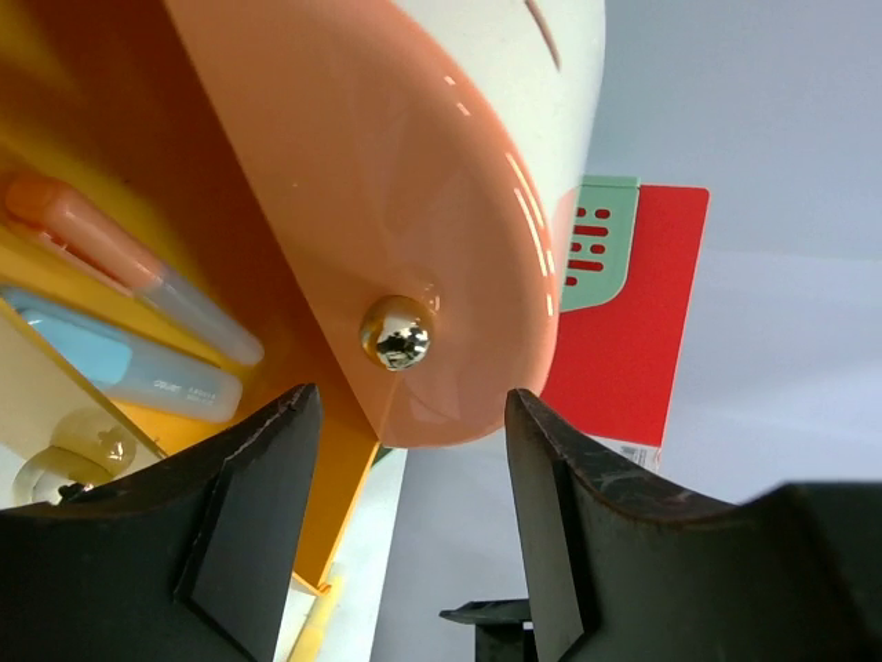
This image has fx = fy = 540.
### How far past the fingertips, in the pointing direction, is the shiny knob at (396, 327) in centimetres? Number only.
2

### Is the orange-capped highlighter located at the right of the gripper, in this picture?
No.

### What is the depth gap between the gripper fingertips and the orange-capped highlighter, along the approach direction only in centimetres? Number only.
4

